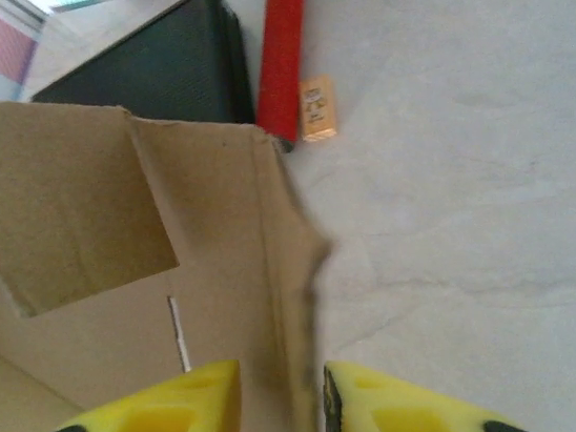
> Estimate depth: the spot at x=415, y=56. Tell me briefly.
Maybe 37.3 cm.
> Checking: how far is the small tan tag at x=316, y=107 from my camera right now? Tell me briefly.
About 38.9 cm from the camera.
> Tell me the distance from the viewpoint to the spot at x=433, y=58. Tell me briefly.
36.4 cm.
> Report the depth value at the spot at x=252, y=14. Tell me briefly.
Close to 47.6 cm.
